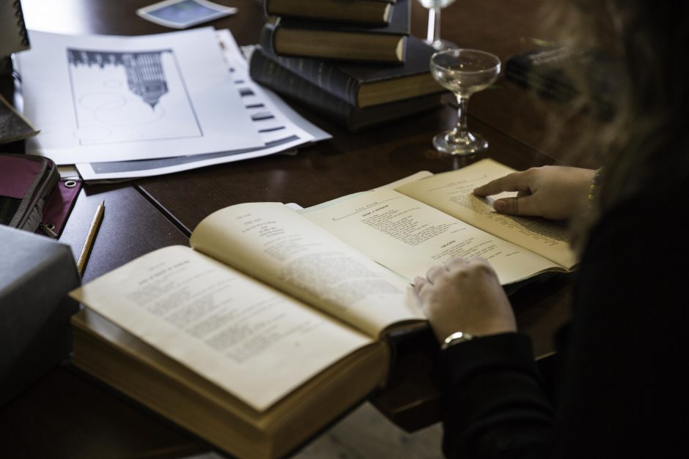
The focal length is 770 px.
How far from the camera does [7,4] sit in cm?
145

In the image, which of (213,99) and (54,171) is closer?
(54,171)

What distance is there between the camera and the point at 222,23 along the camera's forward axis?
1.82 meters

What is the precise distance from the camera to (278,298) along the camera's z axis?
32.4 inches

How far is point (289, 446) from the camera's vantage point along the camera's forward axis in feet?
2.35

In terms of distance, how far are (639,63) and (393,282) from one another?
1.29ft

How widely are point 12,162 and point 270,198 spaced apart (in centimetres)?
38

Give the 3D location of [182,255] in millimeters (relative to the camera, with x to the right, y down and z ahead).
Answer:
(-186, 29, 879)

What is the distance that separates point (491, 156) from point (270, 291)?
0.62 metres

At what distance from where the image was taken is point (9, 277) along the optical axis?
0.77 metres

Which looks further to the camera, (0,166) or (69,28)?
(69,28)

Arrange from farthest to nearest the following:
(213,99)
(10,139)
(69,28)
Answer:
(69,28) > (213,99) > (10,139)

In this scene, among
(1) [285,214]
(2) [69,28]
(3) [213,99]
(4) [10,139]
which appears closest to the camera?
(1) [285,214]

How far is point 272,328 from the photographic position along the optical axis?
0.77 meters

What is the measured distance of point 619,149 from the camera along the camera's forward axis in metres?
0.63

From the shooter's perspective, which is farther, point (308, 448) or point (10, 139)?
point (308, 448)

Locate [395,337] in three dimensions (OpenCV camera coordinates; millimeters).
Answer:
(55, 117, 833)

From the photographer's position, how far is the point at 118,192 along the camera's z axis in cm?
118

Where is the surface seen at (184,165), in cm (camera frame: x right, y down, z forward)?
(-26, -10, 125)

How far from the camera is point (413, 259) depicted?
969 millimetres

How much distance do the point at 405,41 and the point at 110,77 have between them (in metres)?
0.58

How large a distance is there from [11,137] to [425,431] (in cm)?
120

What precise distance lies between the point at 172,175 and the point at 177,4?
0.81 m
